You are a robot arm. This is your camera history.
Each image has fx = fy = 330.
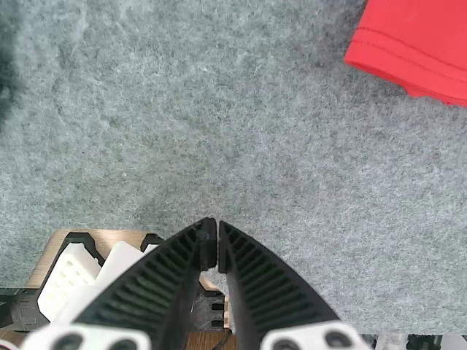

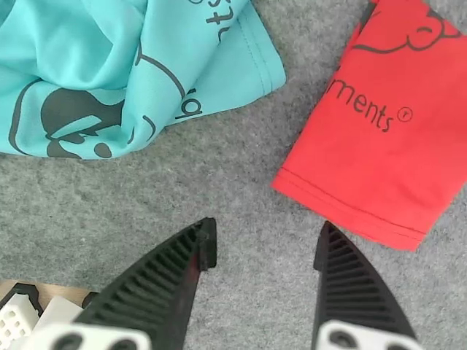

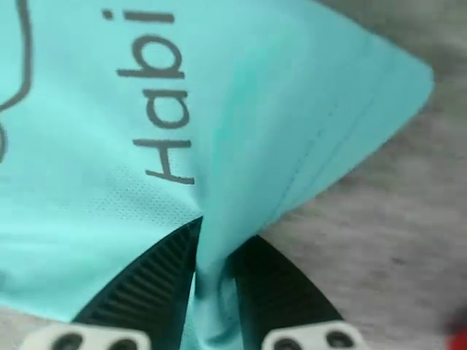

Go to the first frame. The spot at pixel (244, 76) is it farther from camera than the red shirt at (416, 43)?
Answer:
yes
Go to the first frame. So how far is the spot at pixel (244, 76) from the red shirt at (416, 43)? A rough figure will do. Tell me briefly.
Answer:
roughly 0.09 m
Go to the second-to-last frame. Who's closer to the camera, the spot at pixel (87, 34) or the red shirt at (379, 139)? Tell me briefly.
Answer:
The spot at pixel (87, 34), by the look of it.
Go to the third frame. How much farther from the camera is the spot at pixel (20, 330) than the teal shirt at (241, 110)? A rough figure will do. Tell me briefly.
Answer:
By about 0.09 m.
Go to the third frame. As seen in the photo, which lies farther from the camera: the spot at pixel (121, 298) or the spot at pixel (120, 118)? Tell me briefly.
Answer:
The spot at pixel (120, 118), by depth.
